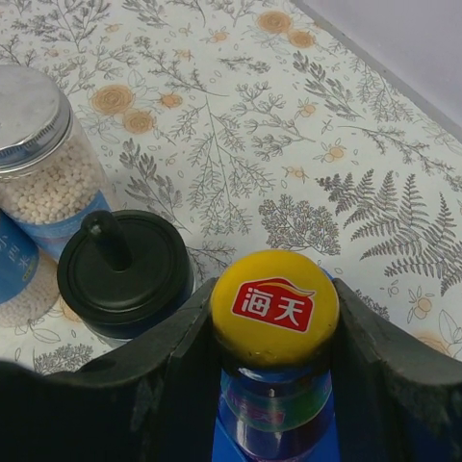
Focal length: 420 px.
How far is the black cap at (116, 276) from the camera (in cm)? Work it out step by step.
Real size: about 6.1 cm
Endpoints: (77, 314), (172, 224)
Size in pixels = sqrt((172 - 77)^2 + (314 - 224)^2) = 131 px
Distance from the camera = focal length * real size / size in pixels = 420 * 6.1 / 131 = 19.6 cm
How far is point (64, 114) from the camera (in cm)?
19.7
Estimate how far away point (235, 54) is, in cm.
43.7
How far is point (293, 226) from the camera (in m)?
0.341
